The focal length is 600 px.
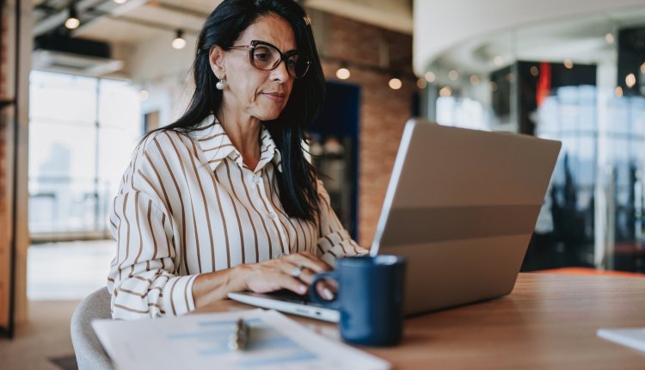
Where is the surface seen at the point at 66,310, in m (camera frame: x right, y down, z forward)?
(-2.39, 1.17, 5.59)

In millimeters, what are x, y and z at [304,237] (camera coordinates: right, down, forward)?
(-51, 145, 1635)

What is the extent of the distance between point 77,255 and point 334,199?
4.87m

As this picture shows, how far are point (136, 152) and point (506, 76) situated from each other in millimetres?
5905

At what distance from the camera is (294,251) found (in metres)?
1.60

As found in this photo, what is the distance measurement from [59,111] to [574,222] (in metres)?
10.8

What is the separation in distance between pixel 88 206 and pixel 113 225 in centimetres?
1271

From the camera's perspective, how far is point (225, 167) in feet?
5.15

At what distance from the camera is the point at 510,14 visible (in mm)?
5500

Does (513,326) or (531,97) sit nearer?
(513,326)

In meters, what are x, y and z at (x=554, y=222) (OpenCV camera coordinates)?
(2.49, 0.40, 6.43)

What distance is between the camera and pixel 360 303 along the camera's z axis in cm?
75

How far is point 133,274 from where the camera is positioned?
1.23 meters

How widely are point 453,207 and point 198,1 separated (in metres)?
7.30

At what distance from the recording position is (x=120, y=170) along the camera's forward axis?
1306 centimetres

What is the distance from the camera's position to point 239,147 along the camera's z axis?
67.1 inches

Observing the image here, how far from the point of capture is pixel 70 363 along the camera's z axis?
3.80 metres

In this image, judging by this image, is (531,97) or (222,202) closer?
(222,202)

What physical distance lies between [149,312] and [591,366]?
2.63 ft

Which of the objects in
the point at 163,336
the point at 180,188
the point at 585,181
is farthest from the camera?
the point at 585,181

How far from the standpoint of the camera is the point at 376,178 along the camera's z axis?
9383 millimetres

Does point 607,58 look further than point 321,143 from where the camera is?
No

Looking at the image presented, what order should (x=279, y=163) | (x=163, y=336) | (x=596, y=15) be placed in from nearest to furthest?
(x=163, y=336) → (x=279, y=163) → (x=596, y=15)
